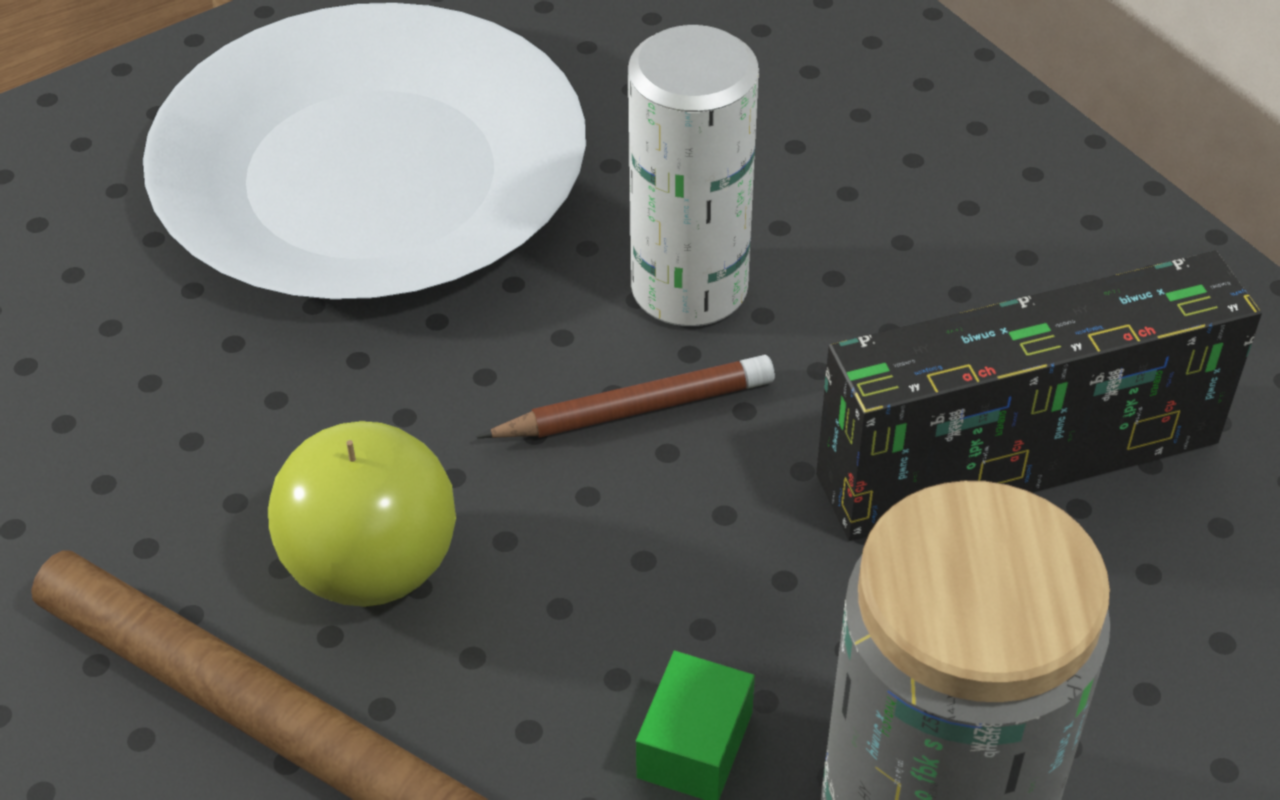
**Which one is closer to the lens, the plate at 364,150 or the box at 1035,388, in this image?**
The box

**Let me check the distance from the box at 1035,388 to the point at 395,130. In cm, please.**
36.4cm

**Guess how far the block at 694,726 is from the lens. In cm, please.**
72.2cm

**distance camera the jar at 967,650
In cm, please.**
59.2cm

**The point at 1044,627 is how far from the camera, in cm?**
59.7cm

**camera to the point at 728,463 distance pls
In cm, please.**
83.8cm

